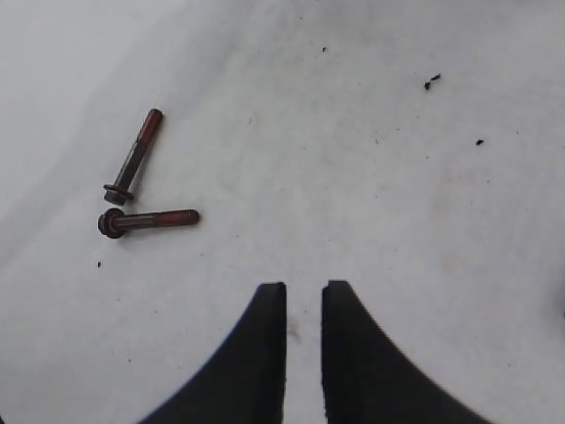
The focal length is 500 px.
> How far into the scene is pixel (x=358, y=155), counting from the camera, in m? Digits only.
0.263
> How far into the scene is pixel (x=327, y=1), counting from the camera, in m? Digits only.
0.312
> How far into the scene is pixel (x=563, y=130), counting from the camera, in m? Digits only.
0.211
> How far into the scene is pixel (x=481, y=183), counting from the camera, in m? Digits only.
0.223
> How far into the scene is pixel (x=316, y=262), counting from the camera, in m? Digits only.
0.256
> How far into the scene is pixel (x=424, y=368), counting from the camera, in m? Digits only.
0.213
